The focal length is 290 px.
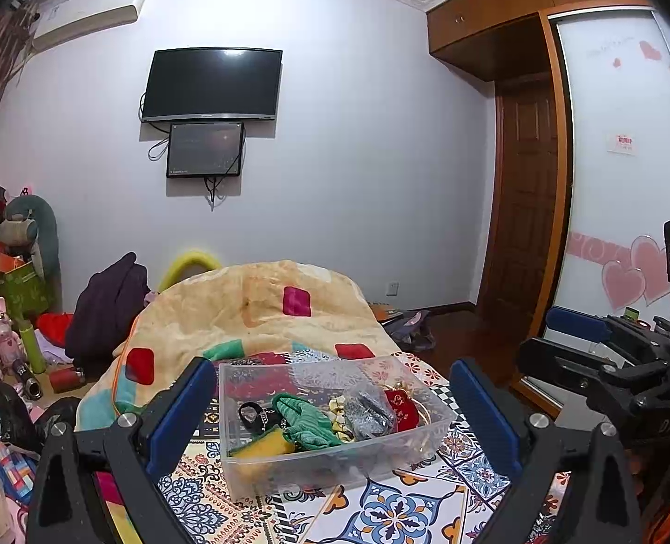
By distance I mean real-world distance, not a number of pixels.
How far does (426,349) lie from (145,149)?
2018 millimetres

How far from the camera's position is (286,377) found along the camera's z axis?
0.39 metres

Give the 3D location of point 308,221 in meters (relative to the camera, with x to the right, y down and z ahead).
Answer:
(-0.155, -0.297, 1.654)

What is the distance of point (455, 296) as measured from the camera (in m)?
2.30

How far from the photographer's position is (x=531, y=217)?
1694mm

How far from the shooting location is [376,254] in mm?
1888

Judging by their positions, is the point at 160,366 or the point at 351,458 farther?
the point at 160,366

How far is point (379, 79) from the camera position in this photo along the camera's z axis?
1.54 metres

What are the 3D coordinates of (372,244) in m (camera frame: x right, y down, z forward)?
(0.243, -0.183, 1.851)

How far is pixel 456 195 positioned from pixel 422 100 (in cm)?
76.4

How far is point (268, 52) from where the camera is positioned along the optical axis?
120.5 centimetres

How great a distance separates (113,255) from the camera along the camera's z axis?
126.3 cm

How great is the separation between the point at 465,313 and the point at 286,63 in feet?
7.66

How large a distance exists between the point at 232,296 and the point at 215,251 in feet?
2.81

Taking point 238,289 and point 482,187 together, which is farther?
point 482,187

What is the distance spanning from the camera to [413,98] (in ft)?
5.46

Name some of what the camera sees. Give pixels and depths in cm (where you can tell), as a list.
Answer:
- clear bin [333,457]
- patterned cloth [398,513]: 21.3 cm

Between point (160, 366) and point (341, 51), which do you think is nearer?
point (160, 366)
